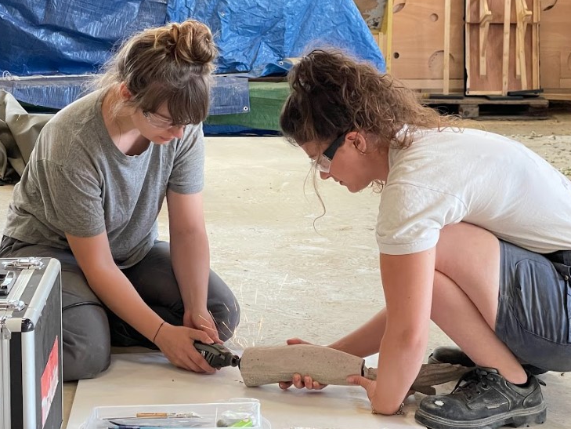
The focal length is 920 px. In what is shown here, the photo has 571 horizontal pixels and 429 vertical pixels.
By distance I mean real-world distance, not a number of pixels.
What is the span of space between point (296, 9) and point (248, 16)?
304mm

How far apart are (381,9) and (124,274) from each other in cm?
441

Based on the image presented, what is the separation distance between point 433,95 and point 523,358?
458cm

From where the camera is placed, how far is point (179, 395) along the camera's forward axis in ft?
6.83

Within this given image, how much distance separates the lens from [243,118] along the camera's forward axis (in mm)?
5576

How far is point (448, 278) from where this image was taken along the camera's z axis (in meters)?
1.89

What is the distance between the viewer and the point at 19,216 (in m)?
2.20

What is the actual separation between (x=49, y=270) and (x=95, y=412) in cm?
29

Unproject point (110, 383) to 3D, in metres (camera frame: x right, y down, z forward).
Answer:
(-0.41, 0.39, 2.15)

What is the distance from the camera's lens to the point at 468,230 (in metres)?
1.86

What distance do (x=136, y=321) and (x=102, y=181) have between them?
1.08ft

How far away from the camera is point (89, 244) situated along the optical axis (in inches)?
79.4

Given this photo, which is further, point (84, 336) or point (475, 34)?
point (475, 34)

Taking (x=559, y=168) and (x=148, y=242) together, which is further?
(x=559, y=168)

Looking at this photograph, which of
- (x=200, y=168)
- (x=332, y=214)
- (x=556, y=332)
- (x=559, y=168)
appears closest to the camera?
(x=556, y=332)

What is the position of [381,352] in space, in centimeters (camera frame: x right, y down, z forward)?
(19, 27, 181)

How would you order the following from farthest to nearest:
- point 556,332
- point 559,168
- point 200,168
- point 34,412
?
point 559,168, point 200,168, point 556,332, point 34,412

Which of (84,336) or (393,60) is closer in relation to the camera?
(84,336)

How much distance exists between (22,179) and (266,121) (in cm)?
346

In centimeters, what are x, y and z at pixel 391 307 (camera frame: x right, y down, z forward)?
(20, 17, 172)

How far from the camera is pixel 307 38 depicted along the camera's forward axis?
583 centimetres

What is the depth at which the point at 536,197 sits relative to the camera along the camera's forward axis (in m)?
1.86

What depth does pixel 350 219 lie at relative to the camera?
382cm
